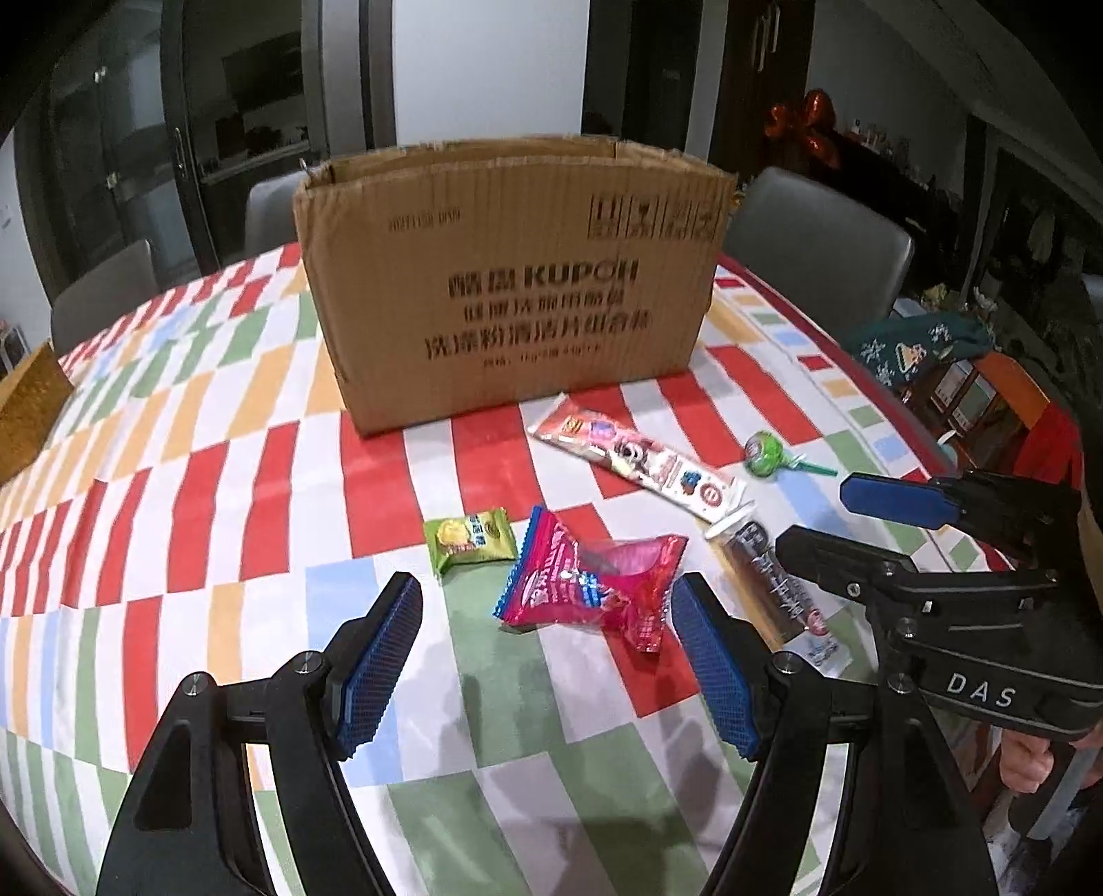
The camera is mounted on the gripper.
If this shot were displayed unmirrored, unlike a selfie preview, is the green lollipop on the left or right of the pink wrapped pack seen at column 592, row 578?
right
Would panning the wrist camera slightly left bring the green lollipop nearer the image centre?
no
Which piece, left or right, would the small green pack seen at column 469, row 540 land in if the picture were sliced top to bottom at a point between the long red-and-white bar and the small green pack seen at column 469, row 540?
left
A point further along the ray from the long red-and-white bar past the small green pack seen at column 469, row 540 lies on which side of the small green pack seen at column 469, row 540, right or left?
left
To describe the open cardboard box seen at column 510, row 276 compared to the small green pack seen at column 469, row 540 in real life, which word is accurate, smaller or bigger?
bigger
